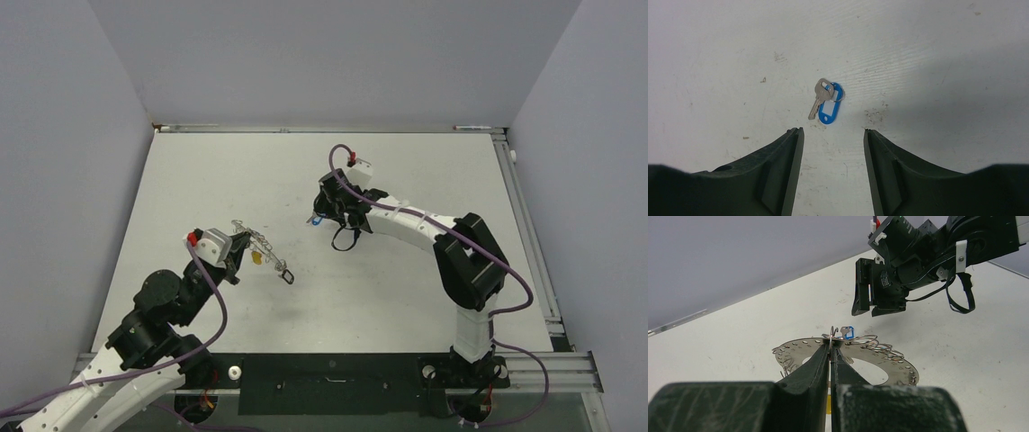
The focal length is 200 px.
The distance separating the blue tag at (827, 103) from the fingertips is 0.080 m.
